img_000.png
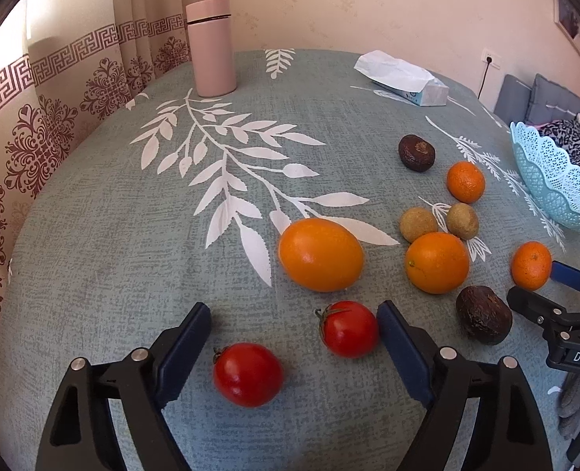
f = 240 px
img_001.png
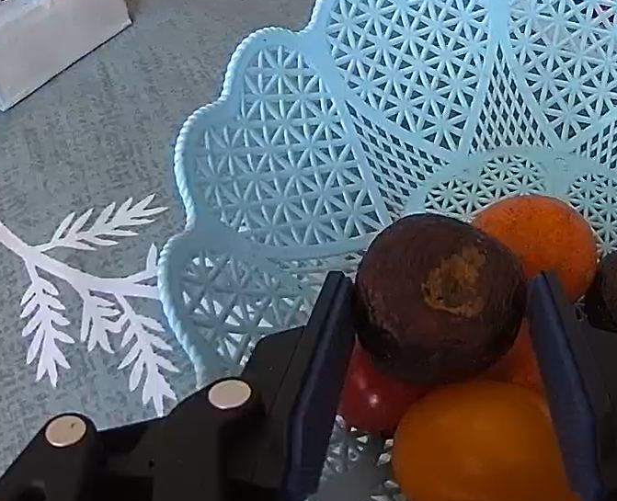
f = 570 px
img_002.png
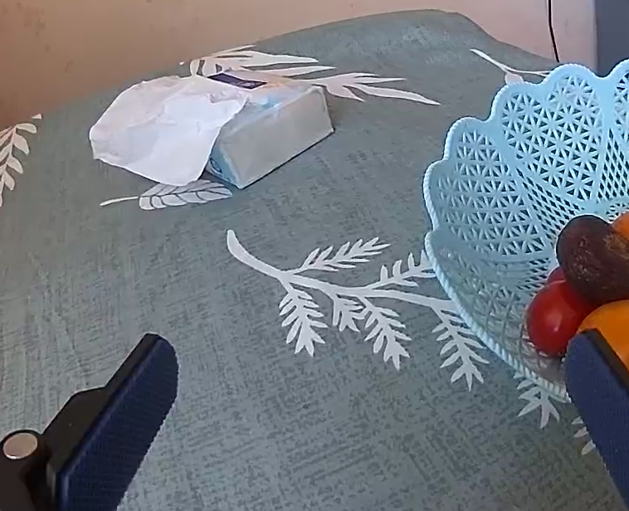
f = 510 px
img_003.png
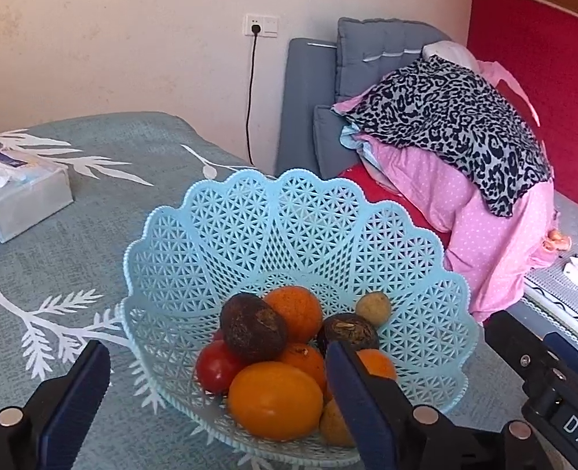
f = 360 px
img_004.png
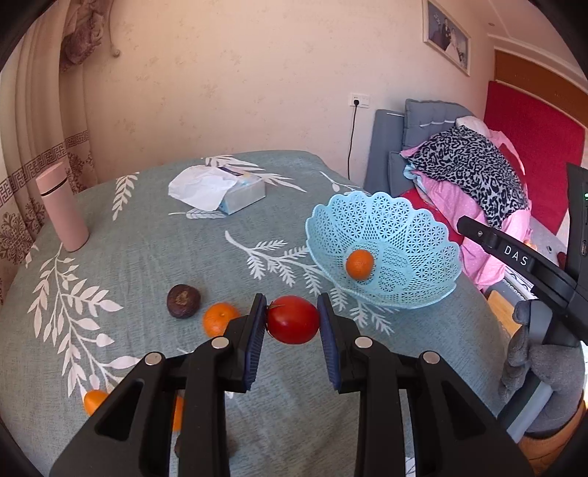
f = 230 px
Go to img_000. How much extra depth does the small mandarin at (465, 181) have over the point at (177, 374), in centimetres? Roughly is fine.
9 cm

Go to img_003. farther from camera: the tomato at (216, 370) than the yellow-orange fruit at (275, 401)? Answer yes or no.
Yes

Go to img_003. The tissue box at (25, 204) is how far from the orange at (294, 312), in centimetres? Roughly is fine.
25 cm

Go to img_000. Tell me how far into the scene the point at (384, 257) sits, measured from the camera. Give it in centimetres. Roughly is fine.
14 cm

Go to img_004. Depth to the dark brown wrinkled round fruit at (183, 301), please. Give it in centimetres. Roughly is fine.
22 cm

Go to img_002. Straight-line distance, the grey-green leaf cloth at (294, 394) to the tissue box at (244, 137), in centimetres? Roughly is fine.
18 cm

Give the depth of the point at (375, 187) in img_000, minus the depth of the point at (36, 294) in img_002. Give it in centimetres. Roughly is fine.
-12 cm

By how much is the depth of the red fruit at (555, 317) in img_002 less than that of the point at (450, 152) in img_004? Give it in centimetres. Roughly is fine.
97 cm

